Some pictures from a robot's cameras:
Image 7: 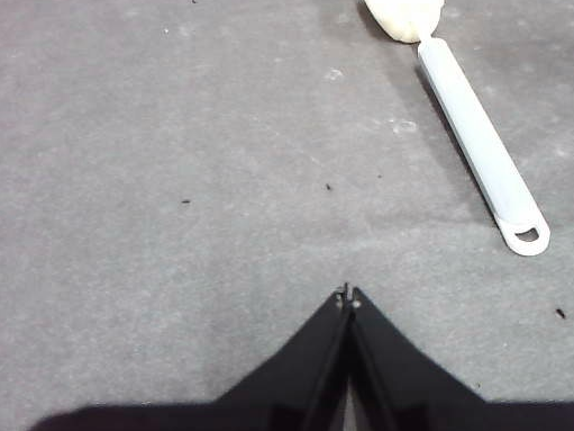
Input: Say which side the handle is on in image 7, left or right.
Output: right
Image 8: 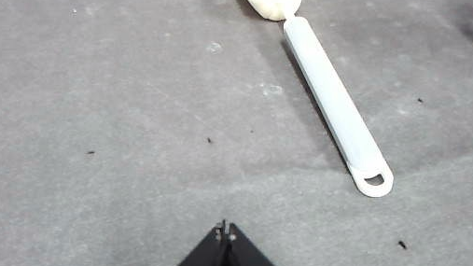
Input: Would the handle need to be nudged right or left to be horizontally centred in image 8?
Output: left
